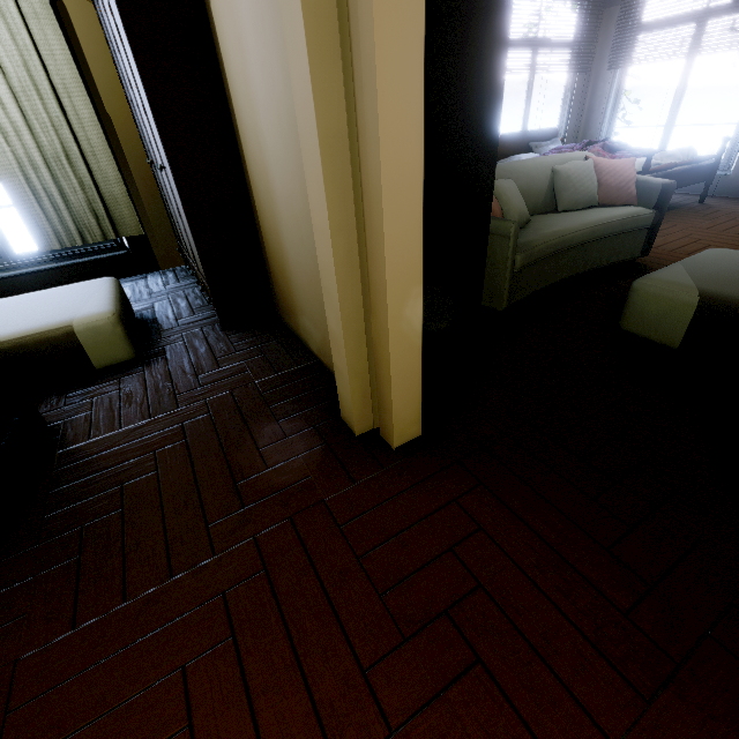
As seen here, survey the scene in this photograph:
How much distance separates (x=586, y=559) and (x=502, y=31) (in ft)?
5.52

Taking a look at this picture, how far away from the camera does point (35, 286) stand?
373 cm

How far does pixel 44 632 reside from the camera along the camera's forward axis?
3.76 ft

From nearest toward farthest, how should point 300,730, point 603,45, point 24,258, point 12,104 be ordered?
point 300,730 → point 12,104 → point 24,258 → point 603,45

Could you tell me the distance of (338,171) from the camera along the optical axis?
1167mm

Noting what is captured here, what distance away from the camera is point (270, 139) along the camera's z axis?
1.81m

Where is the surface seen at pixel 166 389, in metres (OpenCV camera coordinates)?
(-1.21, 0.12, 2.21)

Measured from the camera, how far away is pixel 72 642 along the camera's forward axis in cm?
112

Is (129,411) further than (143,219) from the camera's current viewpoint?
No

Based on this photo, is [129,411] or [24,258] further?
[24,258]

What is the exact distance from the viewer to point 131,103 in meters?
3.31

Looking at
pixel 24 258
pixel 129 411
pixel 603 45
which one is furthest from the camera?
pixel 603 45

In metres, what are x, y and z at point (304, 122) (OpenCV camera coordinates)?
(-0.20, -0.76, 1.14)

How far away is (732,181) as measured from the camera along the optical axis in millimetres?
5113

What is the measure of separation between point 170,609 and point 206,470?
22.7 inches

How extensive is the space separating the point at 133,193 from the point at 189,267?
1140 mm

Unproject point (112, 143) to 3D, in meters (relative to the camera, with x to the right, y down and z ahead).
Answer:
(-2.46, -2.17, 3.54)

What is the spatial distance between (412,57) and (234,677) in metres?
1.73

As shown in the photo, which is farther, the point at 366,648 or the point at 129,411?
the point at 129,411

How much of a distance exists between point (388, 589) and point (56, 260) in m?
4.47

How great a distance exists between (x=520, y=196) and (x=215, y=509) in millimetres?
2897

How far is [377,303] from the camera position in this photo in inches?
52.8

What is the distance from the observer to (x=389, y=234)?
116 centimetres
